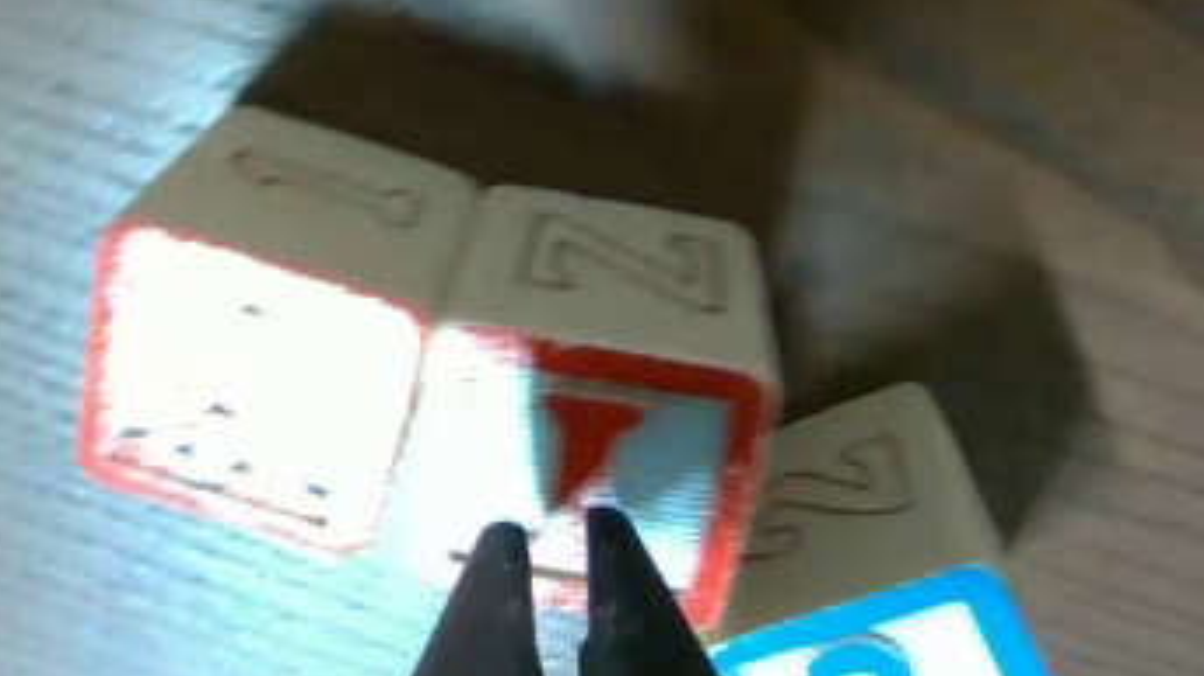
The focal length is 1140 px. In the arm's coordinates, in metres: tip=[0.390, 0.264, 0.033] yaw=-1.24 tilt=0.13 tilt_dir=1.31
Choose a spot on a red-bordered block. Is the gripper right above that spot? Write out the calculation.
Red-bordered block: pixel (603, 394)
Spot straight below the gripper: (560, 373)
Error right in the image ≈ 0.005 m
Error up in the image ≈ 0.015 m
Image right, in the arm's axes = (cos(yaw), sin(yaw)) = (cos(-1.24), sin(-1.24)) = (0.325, -0.946)
Image up, in the arm's axes = (-sin(yaw), cos(yaw)) = (0.946, 0.325)
Move = error right × image right + error up × image up = 0.005 × (0.325, -0.946) + 0.015 × (0.946, 0.325) = (0.016, 0.000) m
New position = tip + move = (0.390, 0.264) + (0.016, 0.000) = (0.406, 0.264) m
Distance to move = √(0.016² + 0.000²) = 0.016 m
Lined up (within 0.02 m)? 0.016 < 0.02, so yes
